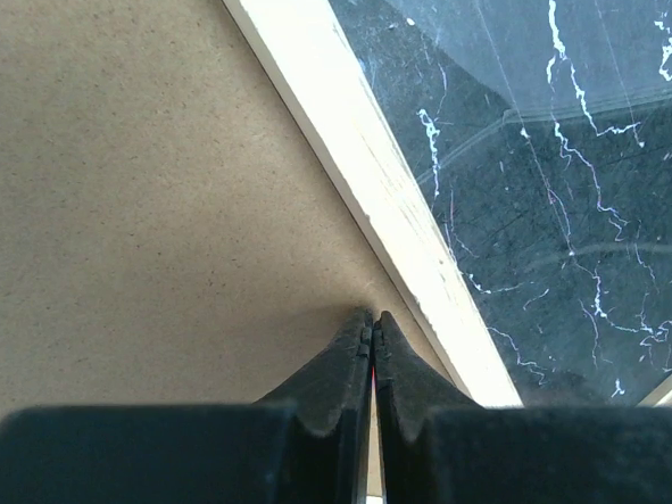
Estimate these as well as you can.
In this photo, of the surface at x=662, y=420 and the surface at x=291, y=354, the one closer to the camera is the surface at x=662, y=420.
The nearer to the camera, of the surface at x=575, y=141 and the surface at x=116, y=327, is the surface at x=116, y=327.
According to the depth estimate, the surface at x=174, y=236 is 0.120 m from the camera.
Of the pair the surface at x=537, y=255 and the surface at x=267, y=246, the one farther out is the surface at x=537, y=255.
